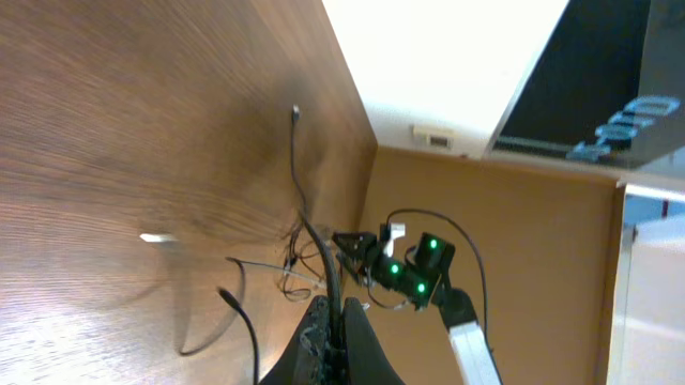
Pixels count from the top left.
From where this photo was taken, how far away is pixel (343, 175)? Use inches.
Around 35.9 inches.

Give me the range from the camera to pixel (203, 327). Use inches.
Around 17.8 inches.

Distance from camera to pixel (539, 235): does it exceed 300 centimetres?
No.

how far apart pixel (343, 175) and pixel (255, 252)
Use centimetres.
Around 41.6 centimetres.

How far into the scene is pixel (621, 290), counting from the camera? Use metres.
Around 1.111 metres.

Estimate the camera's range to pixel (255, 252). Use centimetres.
Around 54.3 centimetres.

